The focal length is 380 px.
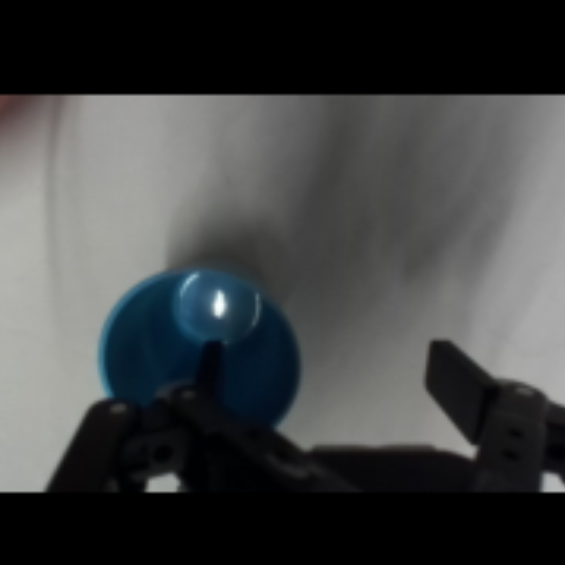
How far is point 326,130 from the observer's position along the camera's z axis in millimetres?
205

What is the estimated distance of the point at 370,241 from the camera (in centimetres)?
21.8

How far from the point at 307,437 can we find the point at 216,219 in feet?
0.48

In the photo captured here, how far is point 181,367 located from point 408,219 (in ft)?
0.49

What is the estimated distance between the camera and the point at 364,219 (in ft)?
0.71

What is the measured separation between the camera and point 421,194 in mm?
214

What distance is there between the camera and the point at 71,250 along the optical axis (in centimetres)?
21.3

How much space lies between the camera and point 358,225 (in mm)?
216

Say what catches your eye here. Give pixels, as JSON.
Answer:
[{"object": "blue cup", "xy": [200, 355]}]

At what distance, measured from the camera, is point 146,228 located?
0.21 metres

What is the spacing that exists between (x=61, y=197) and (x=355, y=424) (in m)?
0.22

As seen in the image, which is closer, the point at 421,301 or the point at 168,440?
the point at 168,440

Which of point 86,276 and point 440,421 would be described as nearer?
point 86,276

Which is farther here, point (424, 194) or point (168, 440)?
point (424, 194)

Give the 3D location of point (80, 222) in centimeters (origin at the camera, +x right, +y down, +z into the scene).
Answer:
(-11.4, -3.4, 21.0)

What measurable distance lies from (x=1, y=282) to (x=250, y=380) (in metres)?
0.16

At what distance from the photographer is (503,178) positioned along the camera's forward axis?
0.700 feet

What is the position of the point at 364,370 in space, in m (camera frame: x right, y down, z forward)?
(0.050, 0.054, 0.234)
